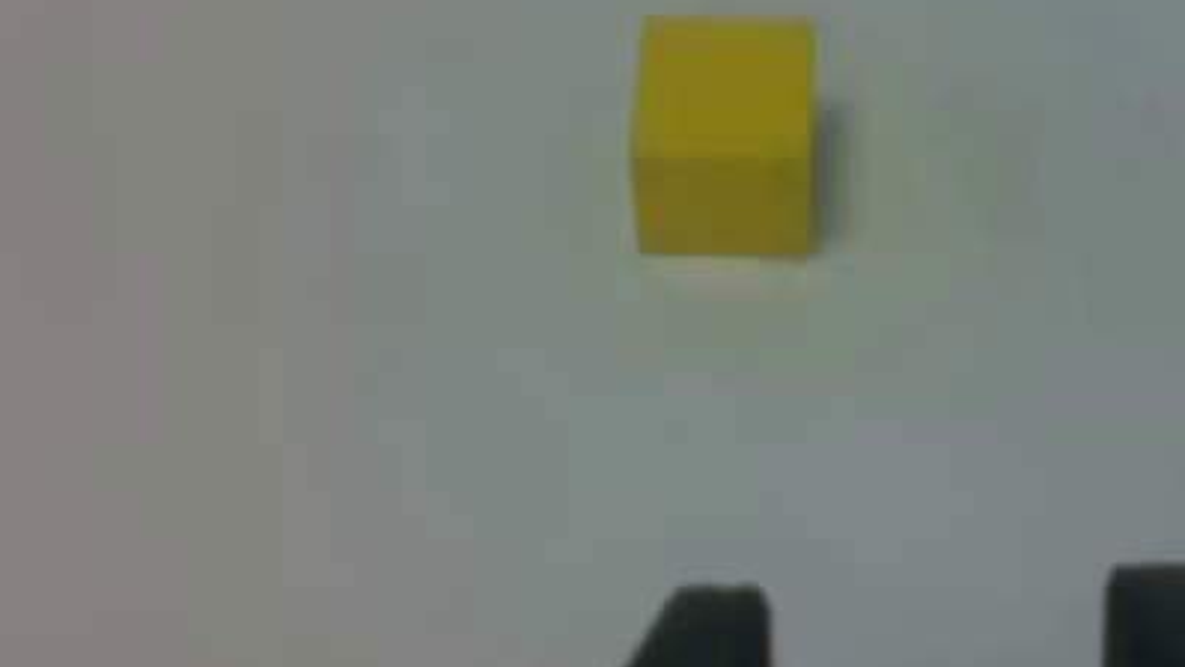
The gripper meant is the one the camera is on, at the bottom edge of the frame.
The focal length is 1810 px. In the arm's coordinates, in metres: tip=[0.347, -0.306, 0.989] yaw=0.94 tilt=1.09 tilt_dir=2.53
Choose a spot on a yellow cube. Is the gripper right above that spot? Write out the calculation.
Yellow cube: at (724, 84)
Where the gripper would land: below the image
Gap right in the image ~ -0.028 m
Gap up in the image ~ 0.225 m
Image right, in the arm's axes = (cos(yaw), sin(yaw)) = (cos(0.94), sin(0.94)) = (0.590, 0.808)
Image up, in the arm's axes = (-sin(yaw), cos(yaw)) = (-0.808, 0.590)
Move = gap right * image right + gap up * image up = -0.028 * (0.590, 0.808) + 0.225 * (-0.808, 0.590) = (-0.198, 0.110) m
Goal = tip + move = (0.347, -0.306) + (-0.198, 0.110) = (0.149, -0.196) m
Distance to move = sqrt((-0.198)**2 + 0.110**2) = 0.227 m
Lined up (within 0.02 m)? 0.227 >= 0.02, so no
